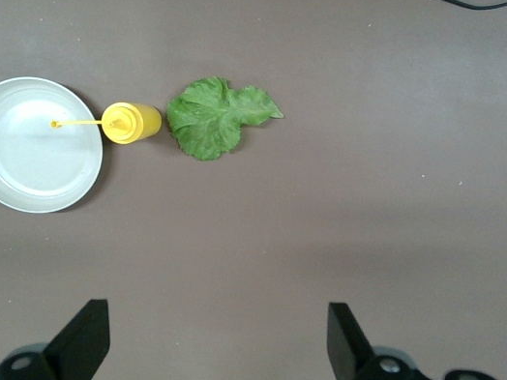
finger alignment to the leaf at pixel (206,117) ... left by 44 millimetres, up by 98 millimetres
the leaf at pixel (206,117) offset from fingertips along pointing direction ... 404 millimetres
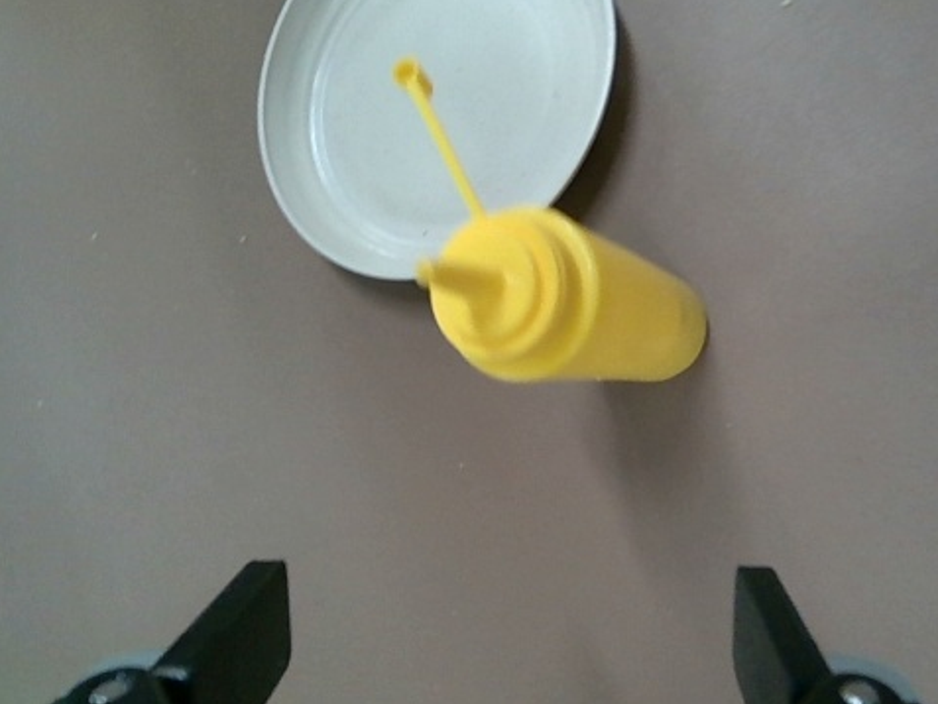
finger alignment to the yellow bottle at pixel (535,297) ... right by 3 millimetres, up by 59 millimetres
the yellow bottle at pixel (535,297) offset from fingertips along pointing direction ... 31 millimetres
